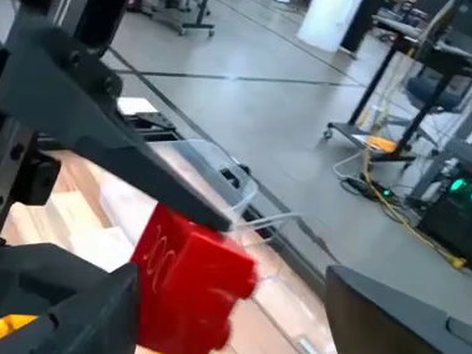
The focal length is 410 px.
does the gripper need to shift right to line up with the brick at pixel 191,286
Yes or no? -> No.
